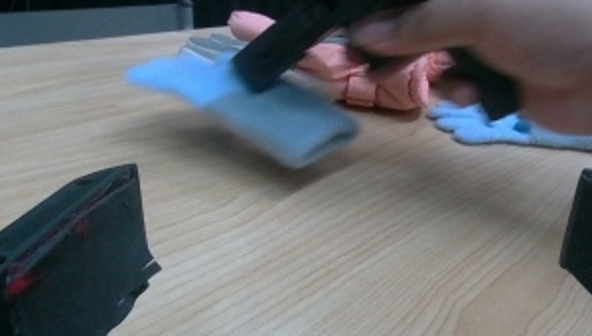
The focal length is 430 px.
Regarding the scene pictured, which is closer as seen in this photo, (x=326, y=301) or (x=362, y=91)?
(x=326, y=301)

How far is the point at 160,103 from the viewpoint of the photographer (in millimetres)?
335

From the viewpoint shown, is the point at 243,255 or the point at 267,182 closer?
the point at 243,255

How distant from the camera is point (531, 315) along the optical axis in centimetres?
17.1

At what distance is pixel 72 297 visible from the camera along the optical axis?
0.224 ft

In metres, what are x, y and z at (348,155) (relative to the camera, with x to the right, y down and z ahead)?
(0.035, -0.008, 0.281)

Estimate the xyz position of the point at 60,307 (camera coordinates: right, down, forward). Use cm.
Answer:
(-3.5, 2.1, 6.6)

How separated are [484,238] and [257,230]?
0.377 feet

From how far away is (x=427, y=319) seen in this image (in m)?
0.167

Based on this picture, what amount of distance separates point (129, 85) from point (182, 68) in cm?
12.4

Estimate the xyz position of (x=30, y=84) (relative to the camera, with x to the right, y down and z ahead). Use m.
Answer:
(-0.212, -0.067, 0.351)

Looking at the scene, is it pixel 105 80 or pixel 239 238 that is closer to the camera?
pixel 239 238

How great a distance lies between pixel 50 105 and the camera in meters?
0.319

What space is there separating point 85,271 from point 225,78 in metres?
0.194

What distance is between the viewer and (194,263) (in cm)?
18.6

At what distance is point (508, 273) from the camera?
192 mm

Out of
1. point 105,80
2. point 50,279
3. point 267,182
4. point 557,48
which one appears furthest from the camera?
point 105,80

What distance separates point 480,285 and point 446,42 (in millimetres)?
109

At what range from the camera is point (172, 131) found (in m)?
0.294

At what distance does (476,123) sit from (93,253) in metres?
0.310

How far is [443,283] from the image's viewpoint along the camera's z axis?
185 mm

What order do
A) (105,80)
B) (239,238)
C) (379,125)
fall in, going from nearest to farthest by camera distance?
(239,238) → (379,125) → (105,80)
